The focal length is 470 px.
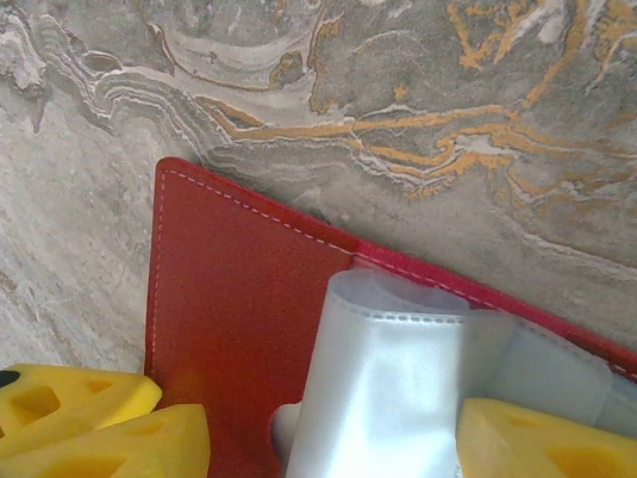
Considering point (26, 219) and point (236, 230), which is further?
point (26, 219)

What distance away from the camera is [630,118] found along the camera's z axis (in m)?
0.073

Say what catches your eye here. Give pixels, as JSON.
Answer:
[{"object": "bulging clear pocket", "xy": [387, 402]}]

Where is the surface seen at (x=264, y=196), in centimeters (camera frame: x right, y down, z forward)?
(-1.3, -1.0, 11.4)

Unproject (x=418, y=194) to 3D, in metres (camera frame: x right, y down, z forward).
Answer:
(0.020, -0.009, 0.094)

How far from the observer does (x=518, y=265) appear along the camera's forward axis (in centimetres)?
8.6

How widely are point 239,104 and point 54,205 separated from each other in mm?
90

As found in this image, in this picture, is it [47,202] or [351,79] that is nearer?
[351,79]

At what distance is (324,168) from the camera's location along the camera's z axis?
104mm

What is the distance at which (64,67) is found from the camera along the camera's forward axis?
0.145m

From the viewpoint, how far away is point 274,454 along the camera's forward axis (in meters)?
0.123

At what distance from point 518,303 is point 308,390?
47mm

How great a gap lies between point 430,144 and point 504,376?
0.047 meters

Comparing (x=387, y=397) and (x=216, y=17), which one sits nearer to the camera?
(x=387, y=397)

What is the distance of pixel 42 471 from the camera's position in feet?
0.219

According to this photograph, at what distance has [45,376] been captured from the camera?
13.3 cm

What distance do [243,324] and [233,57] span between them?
6.6cm

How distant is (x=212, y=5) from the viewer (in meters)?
0.112
